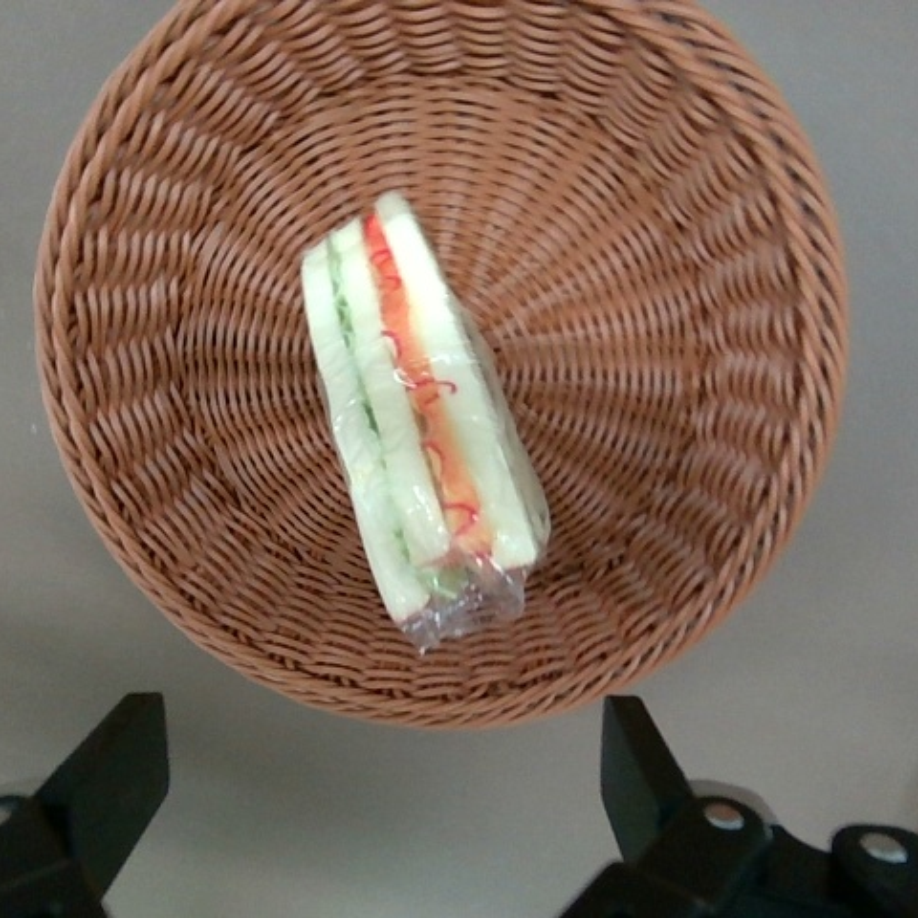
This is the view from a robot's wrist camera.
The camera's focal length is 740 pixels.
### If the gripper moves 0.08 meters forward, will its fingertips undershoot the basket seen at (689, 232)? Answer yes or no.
yes

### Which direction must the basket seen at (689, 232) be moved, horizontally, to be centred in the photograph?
left

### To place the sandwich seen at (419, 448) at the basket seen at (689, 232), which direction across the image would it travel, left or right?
right

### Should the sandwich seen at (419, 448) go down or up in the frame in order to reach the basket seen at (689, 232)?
up

